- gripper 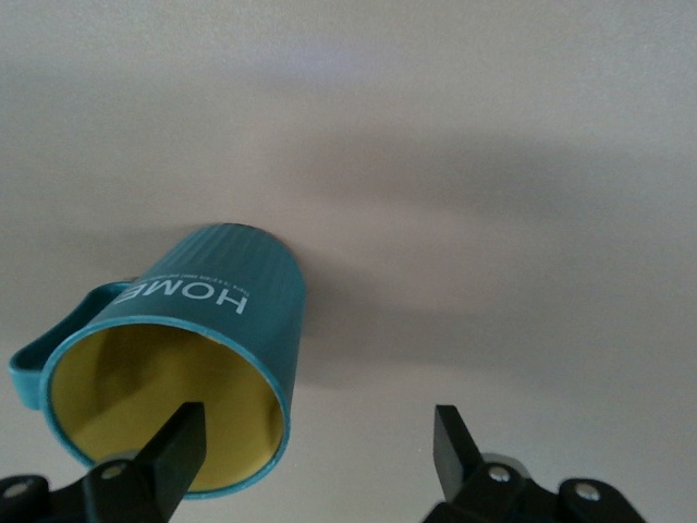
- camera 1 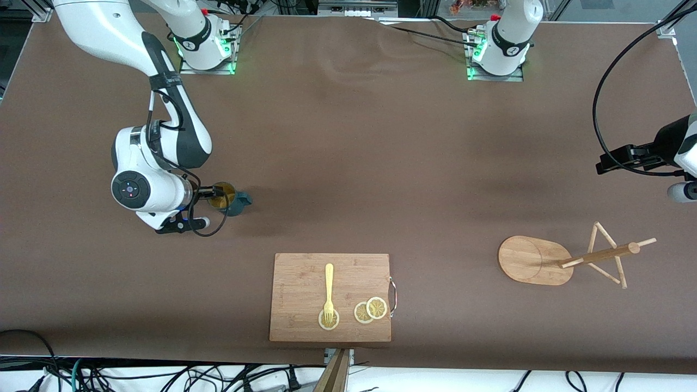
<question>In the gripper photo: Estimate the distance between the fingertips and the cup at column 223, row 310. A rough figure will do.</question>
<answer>6 centimetres</answer>
